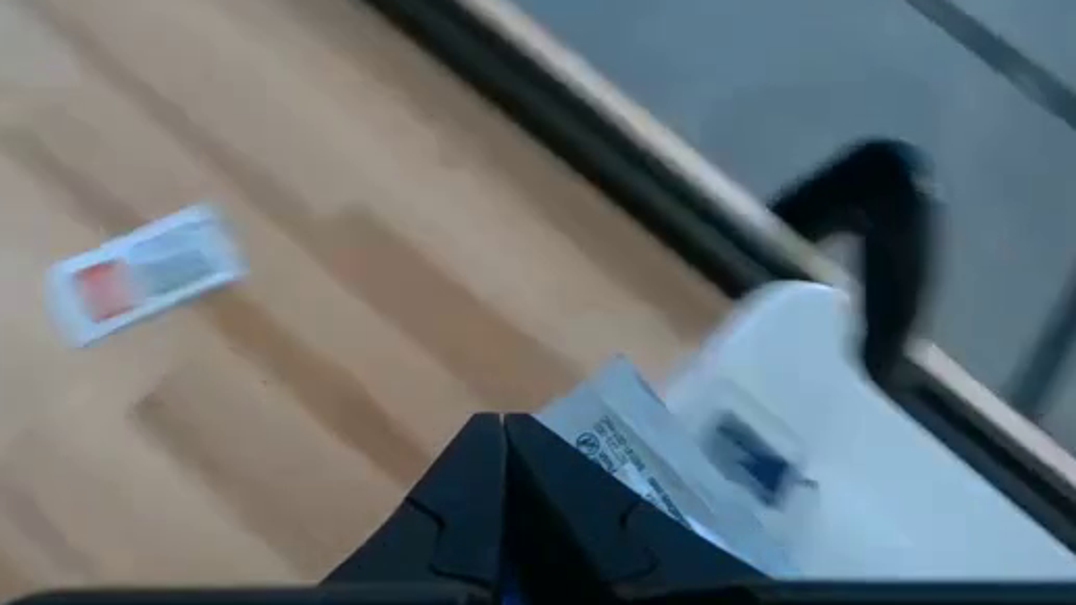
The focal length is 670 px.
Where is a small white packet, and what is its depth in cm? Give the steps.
Position in the image: (171, 260)
Endpoints: (52, 312), (230, 235)
Apparent span = sqrt((230 - 52)^2 + (312 - 235)^2) = 194 px
True span ≈ 6.9 cm
Distance from the camera = focal length * true span / apparent span = 670 * 6.9 / 194 = 23.8 cm
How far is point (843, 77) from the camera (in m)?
1.272
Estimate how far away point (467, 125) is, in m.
0.278
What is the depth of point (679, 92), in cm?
123.1
